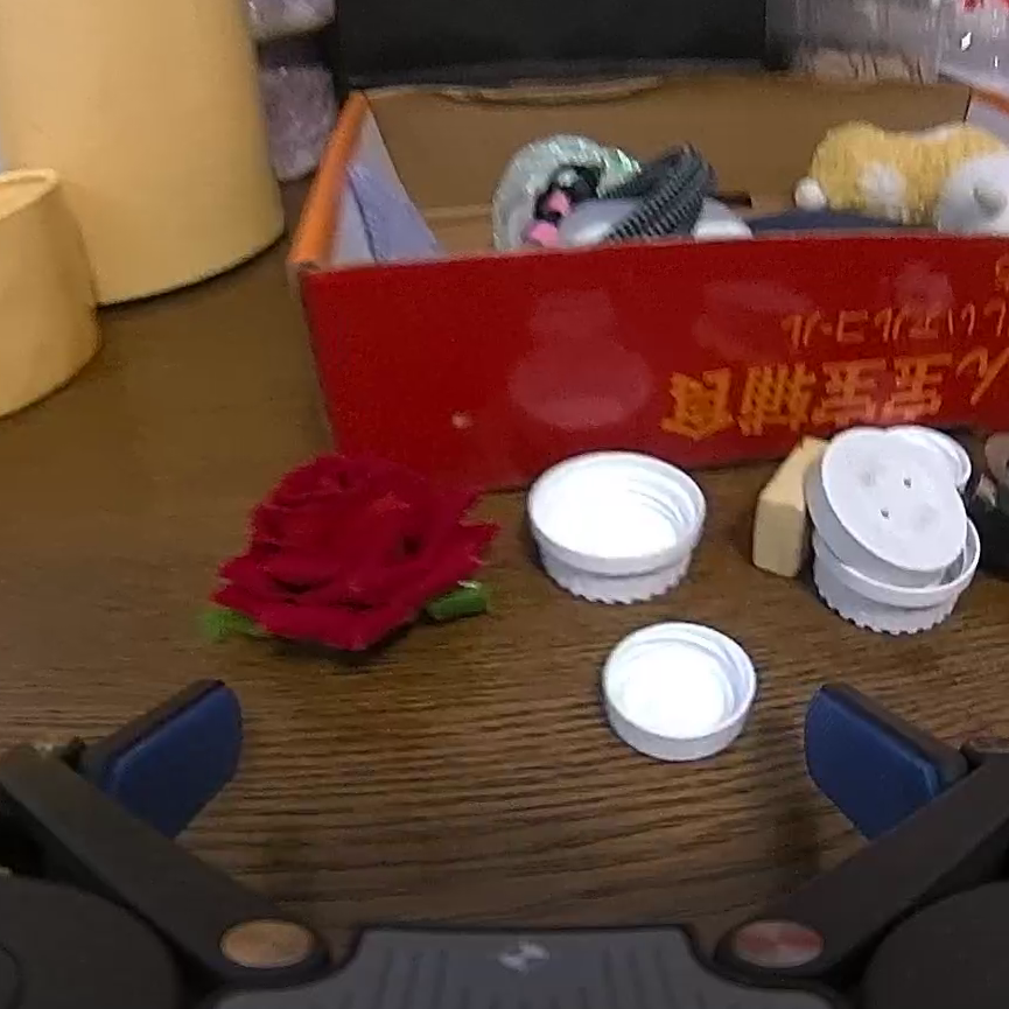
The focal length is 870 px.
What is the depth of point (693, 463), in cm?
23.7
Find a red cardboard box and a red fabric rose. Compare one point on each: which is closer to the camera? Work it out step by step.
Red cardboard box: at (475, 366), depth: about 21.0 cm
Red fabric rose: at (351, 540), depth: about 17.8 cm
Comparison: 17.8 < 21.0
Answer: red fabric rose
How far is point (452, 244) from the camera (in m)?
0.391
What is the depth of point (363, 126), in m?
0.337
